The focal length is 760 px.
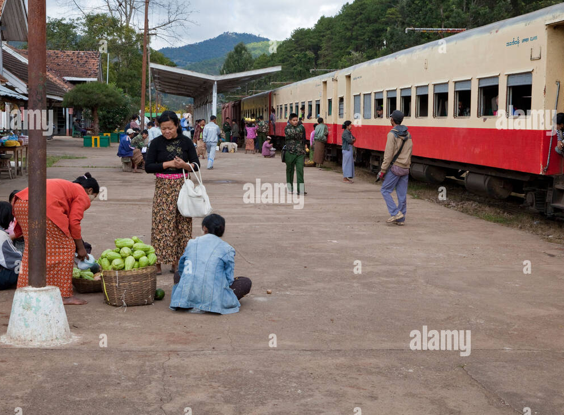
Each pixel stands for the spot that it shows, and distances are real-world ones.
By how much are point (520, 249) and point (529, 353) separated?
15.6ft

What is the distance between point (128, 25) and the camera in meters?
61.4

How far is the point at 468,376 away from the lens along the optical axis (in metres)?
4.98

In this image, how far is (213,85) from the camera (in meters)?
39.0

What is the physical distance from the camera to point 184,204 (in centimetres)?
762

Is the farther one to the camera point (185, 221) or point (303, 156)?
point (303, 156)

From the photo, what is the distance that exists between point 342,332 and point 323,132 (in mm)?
19176

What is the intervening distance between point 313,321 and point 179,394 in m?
2.09

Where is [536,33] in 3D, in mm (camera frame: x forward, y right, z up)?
(11796, 3925, 2684)

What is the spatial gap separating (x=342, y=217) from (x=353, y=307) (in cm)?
635

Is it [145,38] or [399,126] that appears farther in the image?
[145,38]

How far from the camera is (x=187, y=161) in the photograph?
321 inches

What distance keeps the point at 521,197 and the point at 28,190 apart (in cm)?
1256

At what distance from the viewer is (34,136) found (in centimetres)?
559

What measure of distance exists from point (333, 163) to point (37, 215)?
2467 cm

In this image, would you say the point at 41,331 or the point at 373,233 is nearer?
the point at 41,331

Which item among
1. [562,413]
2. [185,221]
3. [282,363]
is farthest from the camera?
[185,221]

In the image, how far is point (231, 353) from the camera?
17.6 ft

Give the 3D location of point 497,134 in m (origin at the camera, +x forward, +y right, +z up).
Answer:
(13.17, 3.73, 1.27)

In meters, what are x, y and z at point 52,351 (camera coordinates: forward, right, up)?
(5.28, -1.61, -1.01)

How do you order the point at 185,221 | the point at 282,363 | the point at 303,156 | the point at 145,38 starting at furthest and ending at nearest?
the point at 145,38
the point at 303,156
the point at 185,221
the point at 282,363

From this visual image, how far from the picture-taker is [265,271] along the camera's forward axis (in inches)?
335

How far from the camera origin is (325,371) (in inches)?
198
